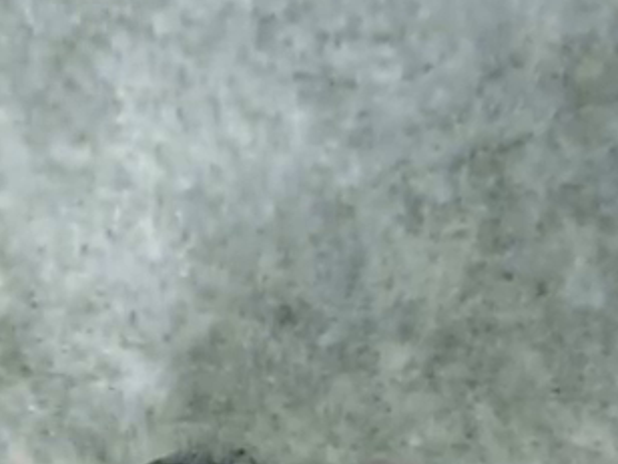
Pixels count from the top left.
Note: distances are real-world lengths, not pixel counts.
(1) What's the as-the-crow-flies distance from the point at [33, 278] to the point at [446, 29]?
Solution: ~65 mm
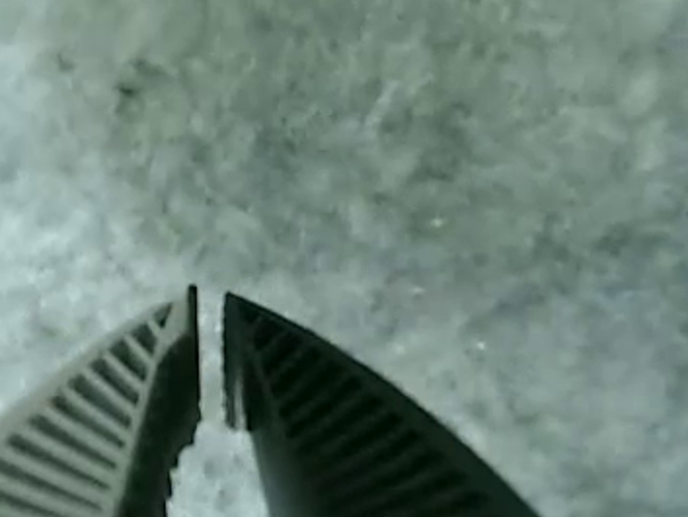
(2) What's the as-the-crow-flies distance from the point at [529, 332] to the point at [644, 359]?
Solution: ~16 mm
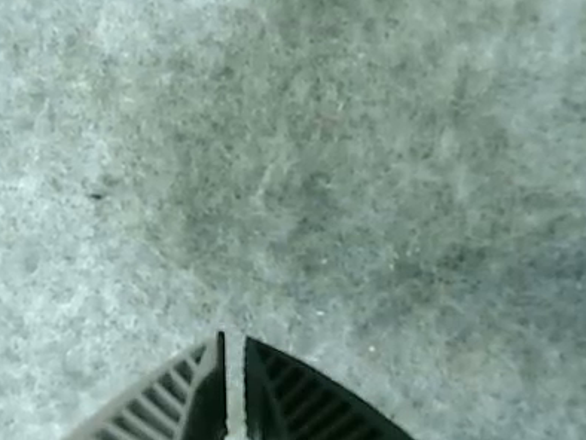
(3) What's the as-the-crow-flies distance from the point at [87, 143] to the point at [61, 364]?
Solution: ~46 mm
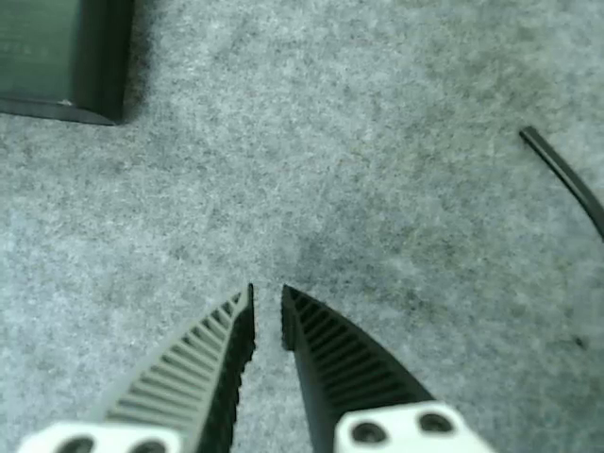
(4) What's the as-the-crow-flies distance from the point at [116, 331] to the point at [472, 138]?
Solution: ~133 mm
